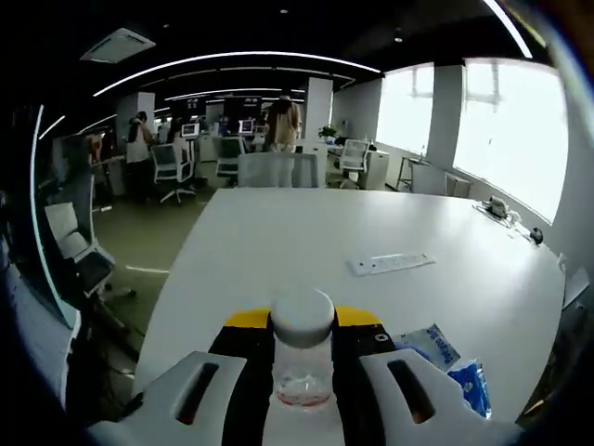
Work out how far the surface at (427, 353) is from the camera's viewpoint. 238 mm
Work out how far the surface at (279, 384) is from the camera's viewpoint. 214 mm
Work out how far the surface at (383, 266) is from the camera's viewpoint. 478 mm
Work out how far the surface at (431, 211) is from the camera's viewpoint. 859 mm
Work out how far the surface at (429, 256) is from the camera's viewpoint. 520 mm
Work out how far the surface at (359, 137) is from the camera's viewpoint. 4841 mm
